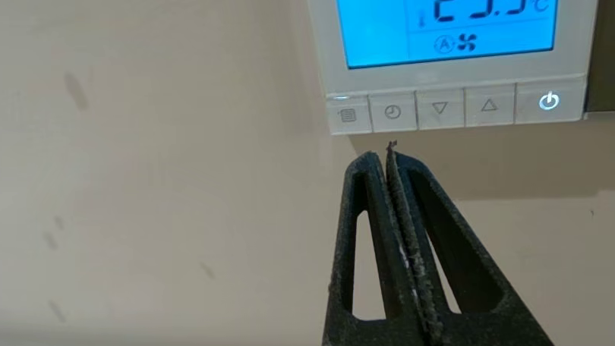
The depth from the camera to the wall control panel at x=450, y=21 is 14.2 cm.
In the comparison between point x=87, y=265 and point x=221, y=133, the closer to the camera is point x=221, y=133.
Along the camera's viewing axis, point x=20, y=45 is 20.3 cm out.
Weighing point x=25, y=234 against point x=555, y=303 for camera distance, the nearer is point x=555, y=303.
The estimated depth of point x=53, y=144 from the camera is 22.8 cm.
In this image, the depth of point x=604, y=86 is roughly 14.8 cm.
